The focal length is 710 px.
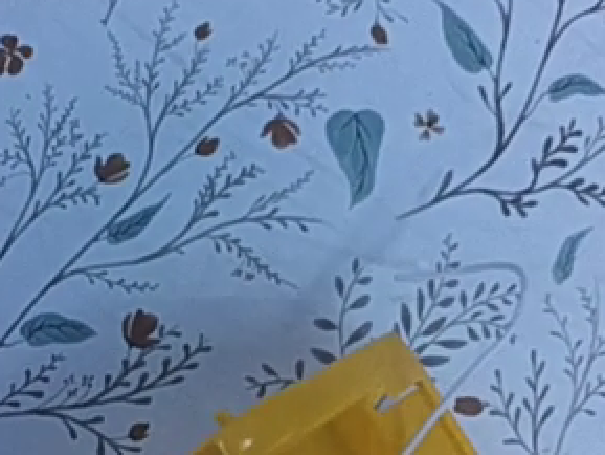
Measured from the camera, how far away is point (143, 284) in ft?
0.698

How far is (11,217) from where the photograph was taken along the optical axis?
21.6 centimetres

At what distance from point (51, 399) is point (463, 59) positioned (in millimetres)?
179

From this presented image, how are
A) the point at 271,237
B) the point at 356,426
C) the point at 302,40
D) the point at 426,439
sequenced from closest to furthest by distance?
the point at 426,439 → the point at 356,426 → the point at 271,237 → the point at 302,40

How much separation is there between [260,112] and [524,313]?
107 mm

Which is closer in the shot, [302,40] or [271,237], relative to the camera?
[271,237]

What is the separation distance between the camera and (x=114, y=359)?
0.205 meters

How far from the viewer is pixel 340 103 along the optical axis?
0.778 feet

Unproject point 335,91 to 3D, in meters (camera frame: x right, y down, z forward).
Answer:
(0.011, -0.046, 0.238)

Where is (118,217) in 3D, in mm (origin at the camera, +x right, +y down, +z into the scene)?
(-58, -4, 219)

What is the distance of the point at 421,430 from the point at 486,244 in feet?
0.263

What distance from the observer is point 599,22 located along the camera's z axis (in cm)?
25.9

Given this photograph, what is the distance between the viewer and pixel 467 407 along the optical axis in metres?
0.210

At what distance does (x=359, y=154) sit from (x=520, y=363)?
0.277 ft

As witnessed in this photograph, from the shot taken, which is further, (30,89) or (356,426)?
(30,89)

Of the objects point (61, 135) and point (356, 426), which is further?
point (61, 135)

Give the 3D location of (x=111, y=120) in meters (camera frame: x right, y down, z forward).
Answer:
(-0.062, -0.036, 0.228)

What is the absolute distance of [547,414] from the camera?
21.1 cm

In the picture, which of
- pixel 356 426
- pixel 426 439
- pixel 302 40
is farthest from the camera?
pixel 302 40

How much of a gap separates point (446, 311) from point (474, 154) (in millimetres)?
55

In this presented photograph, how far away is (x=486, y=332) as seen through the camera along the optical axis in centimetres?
21.7

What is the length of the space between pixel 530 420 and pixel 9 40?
21.8cm

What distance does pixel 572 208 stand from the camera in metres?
0.233
